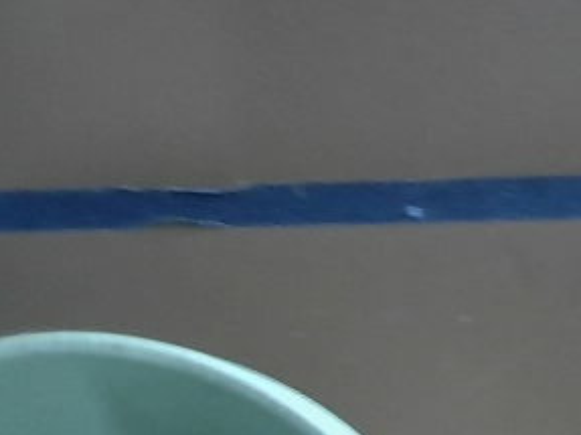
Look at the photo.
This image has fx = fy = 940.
The surface at column 399, row 175 sits 8.5 inches from the camera.
The surface at column 252, row 253 sits 8.8 inches from the camera.
The segment joining the surface at column 252, row 253 and the surface at column 296, row 94 has a length of 1.5 inches.
As far as I can tell, the surface at column 322, row 134 is 8.7 inches from the camera.
The distance of the surface at column 399, row 175 from the surface at column 193, row 168 is about 1.9 inches.
Relative to the camera, the surface at column 296, row 94 sits at a depth of 8.7 inches.
